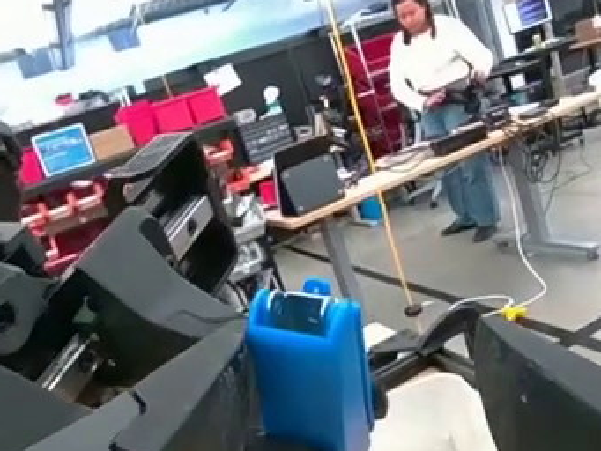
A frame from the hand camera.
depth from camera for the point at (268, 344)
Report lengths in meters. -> Approximately 0.10 metres
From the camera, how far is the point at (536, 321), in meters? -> Approximately 2.40 metres
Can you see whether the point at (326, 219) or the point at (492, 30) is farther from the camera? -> The point at (492, 30)
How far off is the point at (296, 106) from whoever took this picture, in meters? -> Approximately 5.00 metres
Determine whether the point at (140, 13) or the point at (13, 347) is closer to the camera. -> The point at (13, 347)
